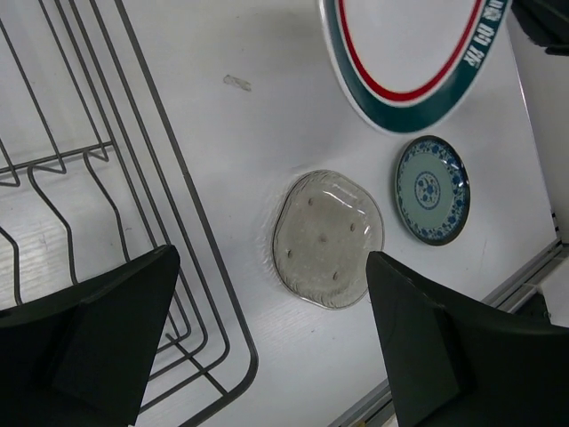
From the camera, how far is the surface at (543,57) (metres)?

0.65 m

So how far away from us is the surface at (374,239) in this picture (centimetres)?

43 cm

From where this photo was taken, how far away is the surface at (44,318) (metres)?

0.07 m

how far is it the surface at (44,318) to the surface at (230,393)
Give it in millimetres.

178 mm

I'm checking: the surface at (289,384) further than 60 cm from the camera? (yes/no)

no

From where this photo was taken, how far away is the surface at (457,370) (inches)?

3 in

